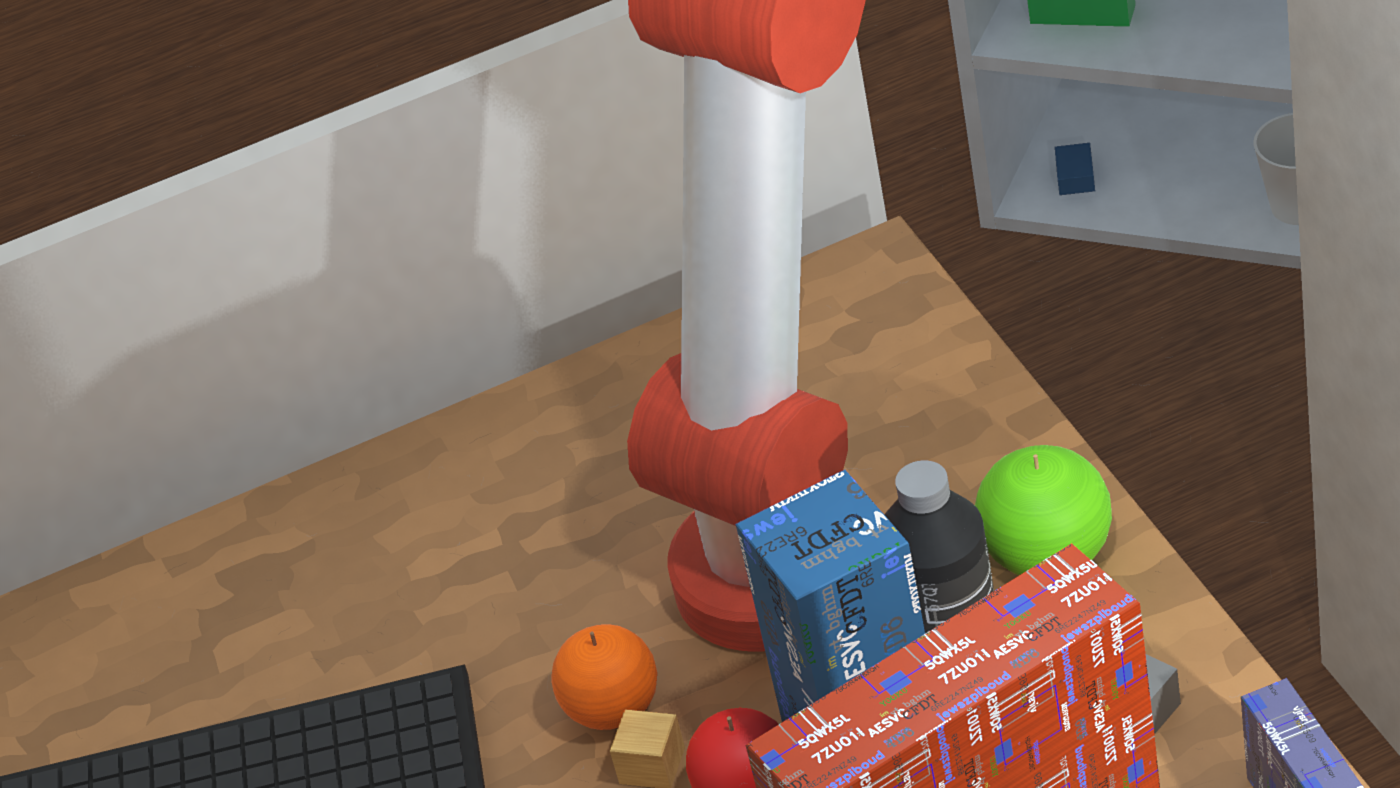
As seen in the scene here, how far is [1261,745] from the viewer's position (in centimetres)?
170.5

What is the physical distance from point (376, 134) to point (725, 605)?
1.311 feet

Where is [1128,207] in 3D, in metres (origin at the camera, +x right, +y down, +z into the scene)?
(0.435, -0.189, 3.147)

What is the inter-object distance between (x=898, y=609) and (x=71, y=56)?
223.9cm

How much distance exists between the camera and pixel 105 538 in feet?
6.979

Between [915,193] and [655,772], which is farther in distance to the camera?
[915,193]

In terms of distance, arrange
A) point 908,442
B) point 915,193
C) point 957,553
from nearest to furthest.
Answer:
point 957,553 < point 908,442 < point 915,193

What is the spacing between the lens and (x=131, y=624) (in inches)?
78.85

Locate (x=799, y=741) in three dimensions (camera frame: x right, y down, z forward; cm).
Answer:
(4.6, 16.0, 142.8)

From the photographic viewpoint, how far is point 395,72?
356.1 cm

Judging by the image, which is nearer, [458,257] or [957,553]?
[957,553]

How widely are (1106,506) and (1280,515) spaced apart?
100.6 centimetres

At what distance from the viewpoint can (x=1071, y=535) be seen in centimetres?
184.6

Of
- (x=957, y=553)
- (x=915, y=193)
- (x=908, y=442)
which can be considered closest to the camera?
(x=957, y=553)

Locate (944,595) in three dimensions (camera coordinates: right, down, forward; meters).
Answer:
(0.142, 0.117, 1.802)

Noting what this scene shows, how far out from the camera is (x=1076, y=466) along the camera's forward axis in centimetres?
186.1

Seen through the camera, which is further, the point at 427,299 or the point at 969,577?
the point at 427,299

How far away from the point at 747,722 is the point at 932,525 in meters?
0.155

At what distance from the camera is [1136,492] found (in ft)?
9.448

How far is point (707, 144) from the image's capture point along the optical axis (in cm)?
172.4

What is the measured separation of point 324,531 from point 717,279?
1.335 ft

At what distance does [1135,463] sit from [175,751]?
49.56 inches

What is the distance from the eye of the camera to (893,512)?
1799mm
